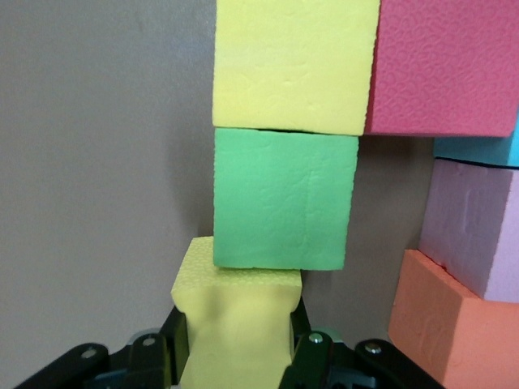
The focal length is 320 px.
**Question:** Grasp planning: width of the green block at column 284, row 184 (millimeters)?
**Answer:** 57 mm

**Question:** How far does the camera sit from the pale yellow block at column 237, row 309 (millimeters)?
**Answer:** 131 mm

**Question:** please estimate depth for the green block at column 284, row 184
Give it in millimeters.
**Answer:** 130 mm

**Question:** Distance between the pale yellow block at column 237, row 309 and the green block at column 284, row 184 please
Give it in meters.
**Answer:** 0.056 m

